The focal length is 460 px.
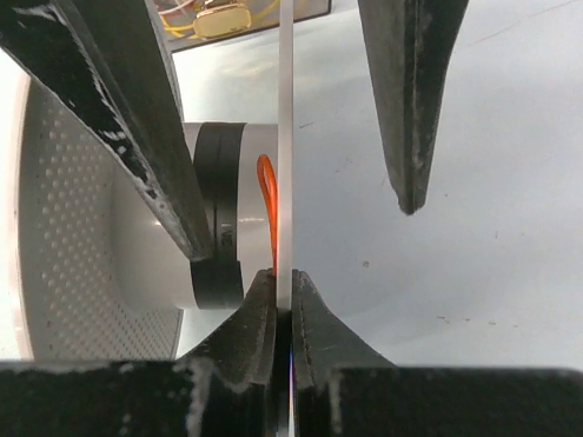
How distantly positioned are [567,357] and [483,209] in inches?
4.05

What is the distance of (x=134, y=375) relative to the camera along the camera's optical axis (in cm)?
3.4

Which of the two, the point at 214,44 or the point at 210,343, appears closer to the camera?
the point at 210,343

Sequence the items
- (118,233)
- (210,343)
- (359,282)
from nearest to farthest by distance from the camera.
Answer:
(210,343), (118,233), (359,282)

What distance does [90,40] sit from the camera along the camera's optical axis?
0.259ft

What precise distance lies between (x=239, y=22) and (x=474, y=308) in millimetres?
247

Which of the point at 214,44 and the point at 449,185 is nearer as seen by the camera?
the point at 449,185

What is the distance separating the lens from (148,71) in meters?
0.11

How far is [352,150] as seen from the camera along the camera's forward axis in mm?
317

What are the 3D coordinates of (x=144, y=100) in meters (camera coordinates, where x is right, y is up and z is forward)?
(-0.032, 0.025, 0.099)

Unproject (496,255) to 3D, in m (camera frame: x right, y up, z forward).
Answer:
(0.131, -0.023, 0.294)

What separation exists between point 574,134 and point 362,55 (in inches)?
6.12

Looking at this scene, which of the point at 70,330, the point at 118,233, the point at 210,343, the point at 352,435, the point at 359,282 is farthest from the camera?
the point at 359,282

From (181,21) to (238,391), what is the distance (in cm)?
32.3

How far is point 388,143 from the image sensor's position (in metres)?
0.11

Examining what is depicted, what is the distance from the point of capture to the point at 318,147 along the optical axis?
0.32m

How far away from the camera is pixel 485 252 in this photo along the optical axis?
29.4 centimetres

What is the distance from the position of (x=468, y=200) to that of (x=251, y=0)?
19.8 centimetres

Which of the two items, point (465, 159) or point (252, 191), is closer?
point (252, 191)

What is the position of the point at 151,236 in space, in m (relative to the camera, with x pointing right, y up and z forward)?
(-0.050, -0.006, 0.165)

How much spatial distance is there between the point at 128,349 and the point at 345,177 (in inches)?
7.53

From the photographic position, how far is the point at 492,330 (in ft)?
0.92

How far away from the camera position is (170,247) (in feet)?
0.55
